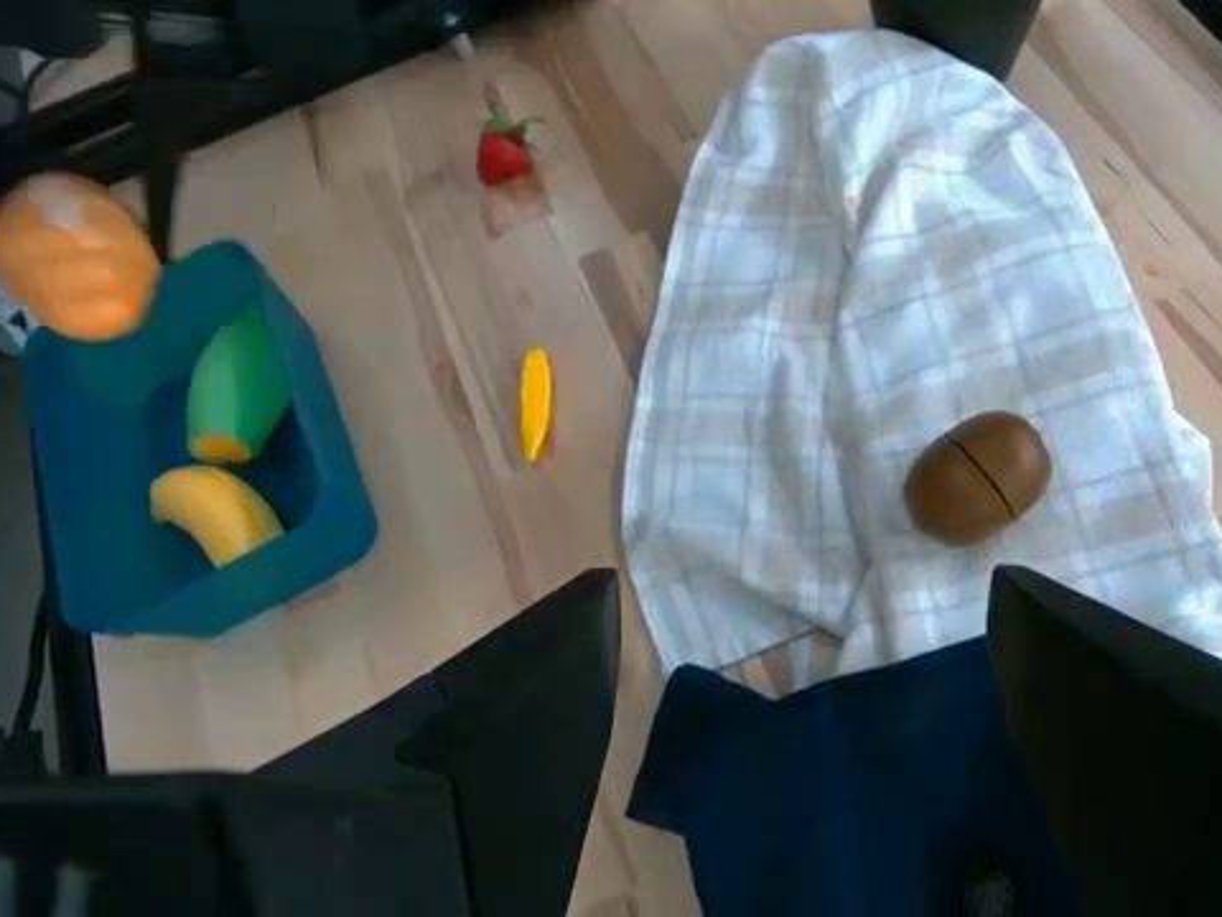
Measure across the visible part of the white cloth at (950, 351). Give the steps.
Actual size ≈ 25.8 cm
Opposite edges: (641, 364), (1152, 343)
Apparent size = √((1152 - 641)² + (364 - 343)²) = 511 px
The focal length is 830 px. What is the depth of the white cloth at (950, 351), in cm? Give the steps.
Distance from the camera = focal length × actual size / apparent size = 830 × 25.8 / 511 = 41.9 cm
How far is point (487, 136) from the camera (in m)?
0.51
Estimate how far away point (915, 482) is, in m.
0.38
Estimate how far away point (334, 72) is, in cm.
56.4
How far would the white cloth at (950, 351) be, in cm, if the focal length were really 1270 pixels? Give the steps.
Distance from the camera = focal length × actual size / apparent size = 1270 × 25.8 / 511 = 64.1 cm
